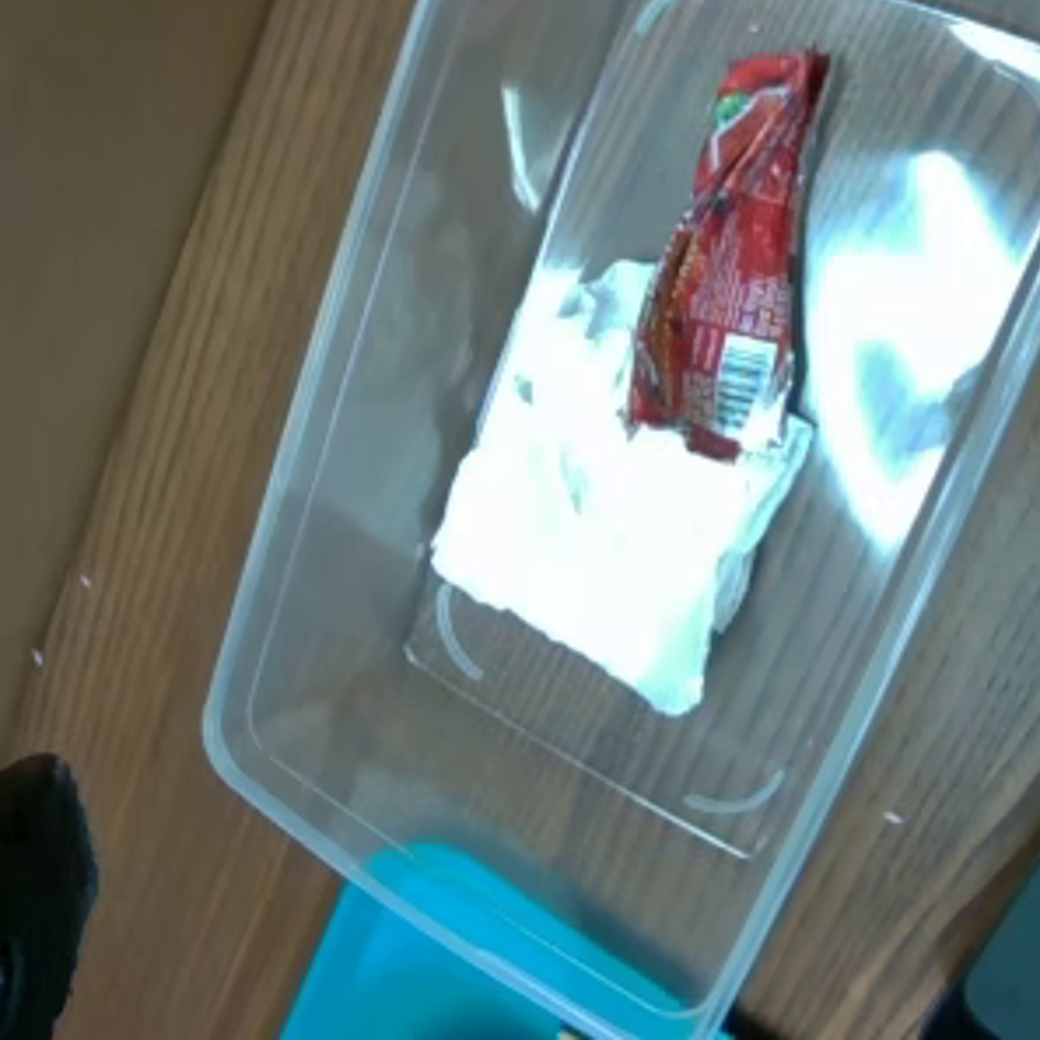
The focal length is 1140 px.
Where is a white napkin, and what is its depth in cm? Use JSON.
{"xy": [604, 527], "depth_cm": 40.2}
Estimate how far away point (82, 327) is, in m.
0.453
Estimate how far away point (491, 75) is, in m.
0.345
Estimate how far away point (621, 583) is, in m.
0.404
